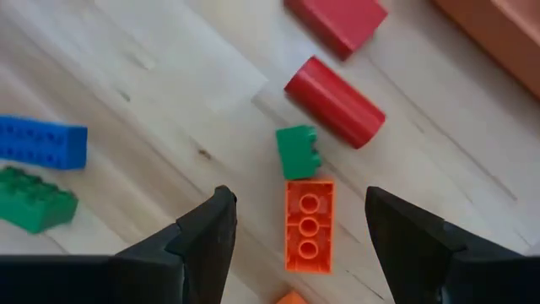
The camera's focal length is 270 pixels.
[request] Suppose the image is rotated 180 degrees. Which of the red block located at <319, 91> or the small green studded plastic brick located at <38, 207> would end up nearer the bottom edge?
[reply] The red block.
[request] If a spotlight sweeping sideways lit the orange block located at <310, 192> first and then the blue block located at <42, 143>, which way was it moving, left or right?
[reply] Left.
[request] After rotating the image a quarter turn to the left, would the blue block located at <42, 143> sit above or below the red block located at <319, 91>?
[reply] Below.
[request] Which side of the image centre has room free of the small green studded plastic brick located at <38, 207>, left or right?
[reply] Right.
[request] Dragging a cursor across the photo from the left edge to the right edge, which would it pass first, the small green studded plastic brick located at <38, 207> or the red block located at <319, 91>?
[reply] The small green studded plastic brick.
